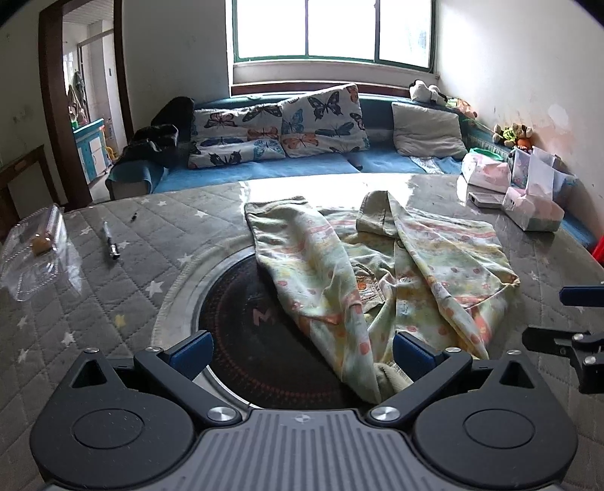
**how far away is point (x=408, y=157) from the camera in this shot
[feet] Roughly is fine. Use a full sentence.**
In this image, the depth of point (x=408, y=157) is roughly 6 ft.

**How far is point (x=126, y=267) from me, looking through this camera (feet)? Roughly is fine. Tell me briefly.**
Point (x=126, y=267) is at a depth of 1 ft.

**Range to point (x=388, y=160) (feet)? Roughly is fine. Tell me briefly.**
The picture puts point (x=388, y=160) at a depth of 5 ft.

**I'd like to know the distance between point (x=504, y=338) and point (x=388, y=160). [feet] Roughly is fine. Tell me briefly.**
distance from point (x=504, y=338) to point (x=388, y=160) is roughly 5 ft

